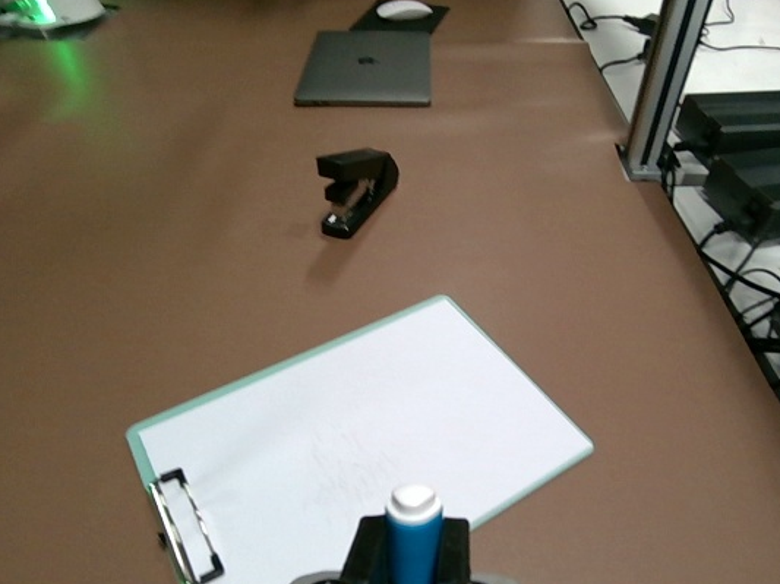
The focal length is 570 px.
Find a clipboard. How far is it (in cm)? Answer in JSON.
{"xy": [296, 450], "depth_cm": 44.2}
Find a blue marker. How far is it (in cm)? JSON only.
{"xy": [413, 508], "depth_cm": 14.9}
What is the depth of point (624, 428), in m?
0.474
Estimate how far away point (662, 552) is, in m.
0.400
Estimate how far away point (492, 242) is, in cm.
64.4
